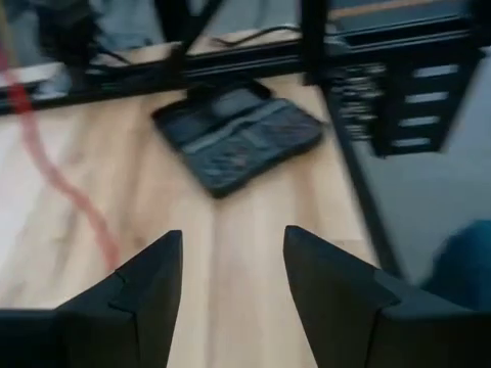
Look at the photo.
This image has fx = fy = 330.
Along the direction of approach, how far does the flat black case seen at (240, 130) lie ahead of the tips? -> 301 millimetres.
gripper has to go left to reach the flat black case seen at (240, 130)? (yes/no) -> No.
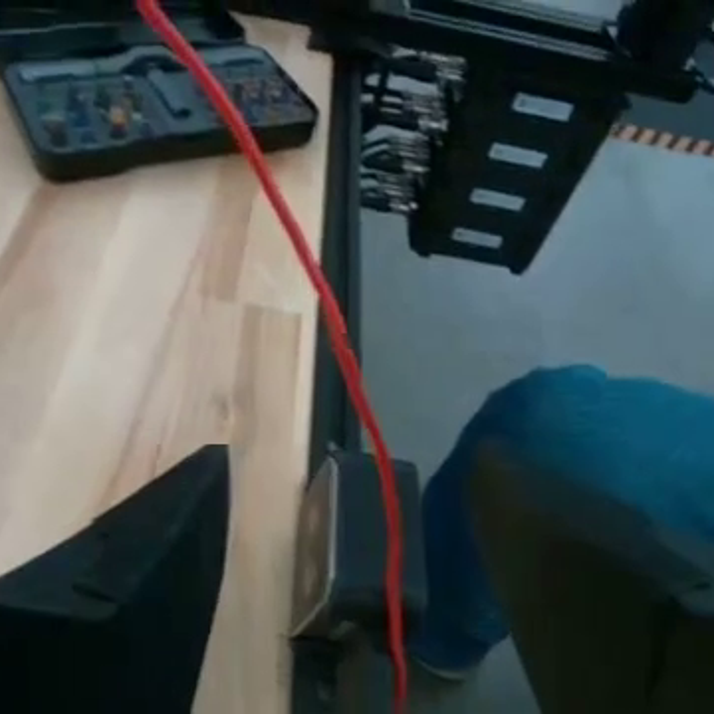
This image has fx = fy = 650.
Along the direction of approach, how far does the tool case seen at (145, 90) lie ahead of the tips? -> 281 millimetres.
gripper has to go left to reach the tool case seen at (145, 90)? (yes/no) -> Yes.
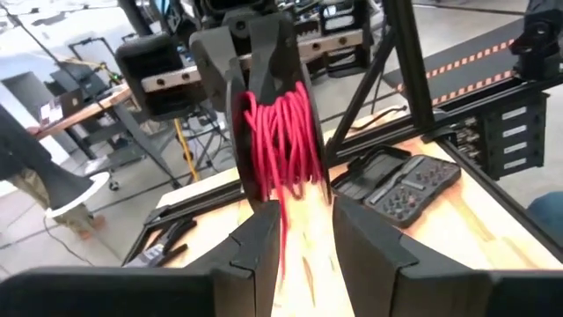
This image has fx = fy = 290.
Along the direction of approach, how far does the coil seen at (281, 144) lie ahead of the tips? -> 29 millimetres.
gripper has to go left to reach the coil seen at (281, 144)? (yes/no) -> Yes.
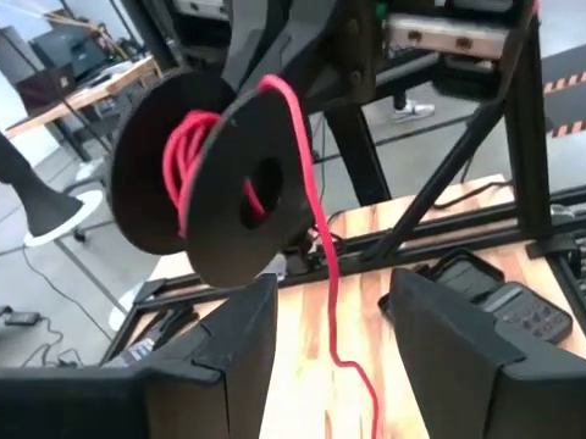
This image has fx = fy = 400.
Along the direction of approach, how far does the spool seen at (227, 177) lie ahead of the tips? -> 14 millimetres.
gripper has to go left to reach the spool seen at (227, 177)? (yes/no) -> Yes.
